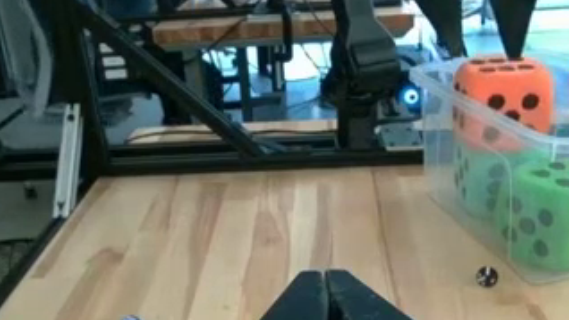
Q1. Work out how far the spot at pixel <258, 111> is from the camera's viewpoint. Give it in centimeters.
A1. around 300.6 cm

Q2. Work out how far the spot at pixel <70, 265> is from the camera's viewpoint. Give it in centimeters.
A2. around 60.2 cm

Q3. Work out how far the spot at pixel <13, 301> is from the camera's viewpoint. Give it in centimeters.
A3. around 55.1 cm

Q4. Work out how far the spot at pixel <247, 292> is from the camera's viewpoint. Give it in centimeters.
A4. around 54.1 cm

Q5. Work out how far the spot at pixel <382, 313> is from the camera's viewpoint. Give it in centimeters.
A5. around 8.5 cm

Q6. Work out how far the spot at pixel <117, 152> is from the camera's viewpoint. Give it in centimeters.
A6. around 82.5 cm

